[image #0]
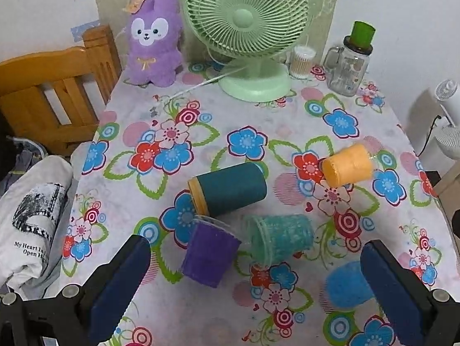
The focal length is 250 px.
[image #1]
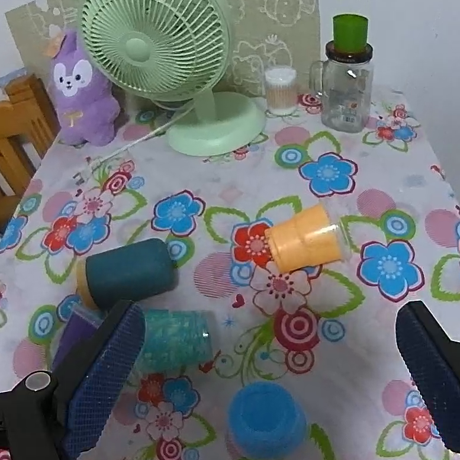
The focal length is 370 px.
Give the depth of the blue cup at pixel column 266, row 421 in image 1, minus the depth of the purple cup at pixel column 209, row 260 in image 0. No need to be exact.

-5 centimetres

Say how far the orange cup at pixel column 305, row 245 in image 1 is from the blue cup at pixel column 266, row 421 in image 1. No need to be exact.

19 centimetres

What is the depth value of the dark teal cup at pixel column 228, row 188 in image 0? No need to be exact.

36 centimetres

